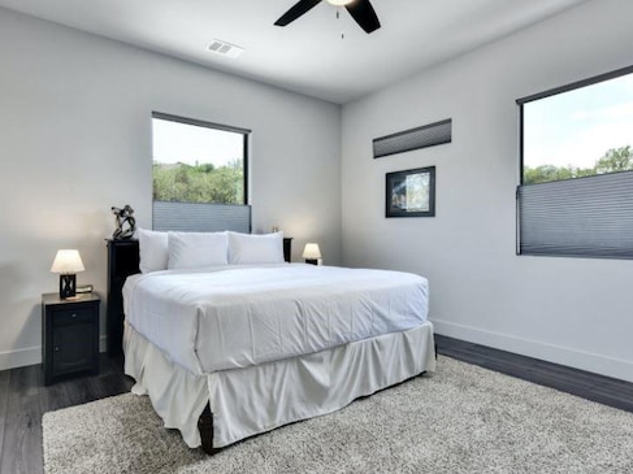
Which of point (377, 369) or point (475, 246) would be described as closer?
point (377, 369)

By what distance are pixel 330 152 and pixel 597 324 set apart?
147 inches

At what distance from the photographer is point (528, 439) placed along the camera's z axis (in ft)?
6.93

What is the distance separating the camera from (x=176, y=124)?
4.17 metres

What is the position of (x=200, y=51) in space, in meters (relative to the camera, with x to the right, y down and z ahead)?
(-1.21, -1.93, 3.93)

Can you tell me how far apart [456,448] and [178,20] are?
384 centimetres

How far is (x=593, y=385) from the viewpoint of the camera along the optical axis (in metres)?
2.93

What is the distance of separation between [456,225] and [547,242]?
0.90 m

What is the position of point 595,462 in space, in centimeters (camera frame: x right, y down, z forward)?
(136, 110, 190)

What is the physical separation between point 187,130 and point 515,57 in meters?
3.44

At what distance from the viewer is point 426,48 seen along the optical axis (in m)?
3.97

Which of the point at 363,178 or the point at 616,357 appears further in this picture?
the point at 363,178

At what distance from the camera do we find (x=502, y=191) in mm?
3832

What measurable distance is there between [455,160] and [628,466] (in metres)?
3.05

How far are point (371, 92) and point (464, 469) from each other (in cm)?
453

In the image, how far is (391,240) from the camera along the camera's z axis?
194 inches

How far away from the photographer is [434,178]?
4445mm

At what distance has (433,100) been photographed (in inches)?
175

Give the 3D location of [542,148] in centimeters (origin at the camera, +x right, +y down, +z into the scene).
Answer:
(210, -82, 362)

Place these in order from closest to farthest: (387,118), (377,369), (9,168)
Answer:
(377,369) → (9,168) → (387,118)

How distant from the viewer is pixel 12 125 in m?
3.17

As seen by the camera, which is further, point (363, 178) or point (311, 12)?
point (363, 178)

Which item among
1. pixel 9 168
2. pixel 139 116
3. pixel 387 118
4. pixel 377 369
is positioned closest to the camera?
pixel 377 369
